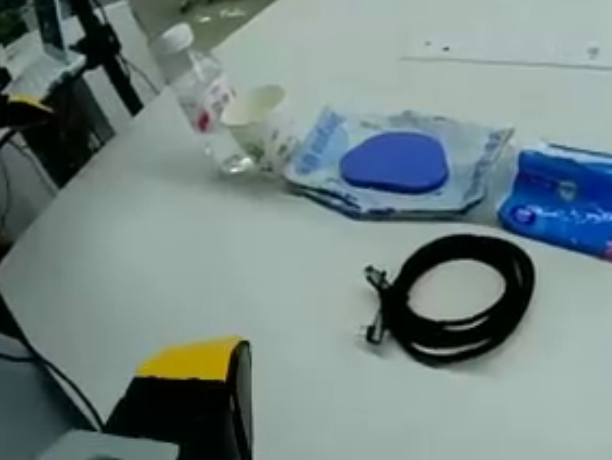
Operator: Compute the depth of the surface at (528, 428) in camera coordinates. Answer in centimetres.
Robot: 23.8 centimetres
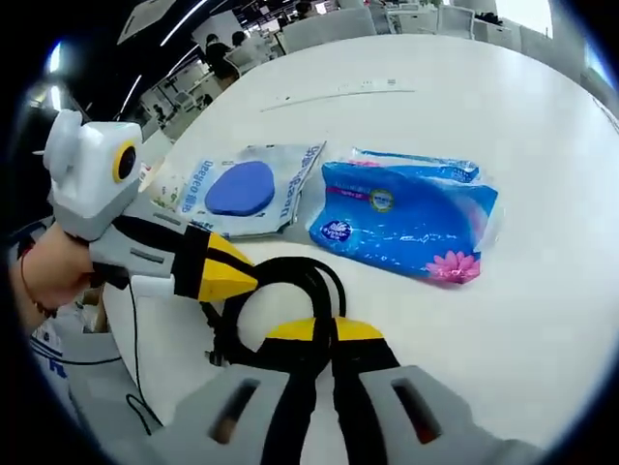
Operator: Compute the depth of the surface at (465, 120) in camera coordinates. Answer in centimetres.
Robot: 17.5 centimetres
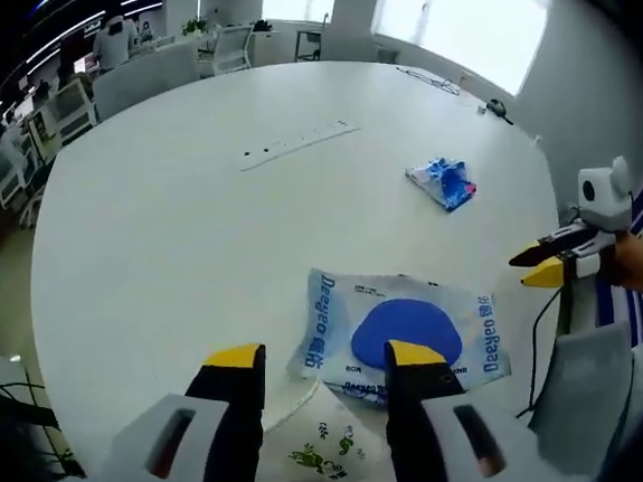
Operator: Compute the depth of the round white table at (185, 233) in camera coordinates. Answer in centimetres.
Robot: 25.5 centimetres
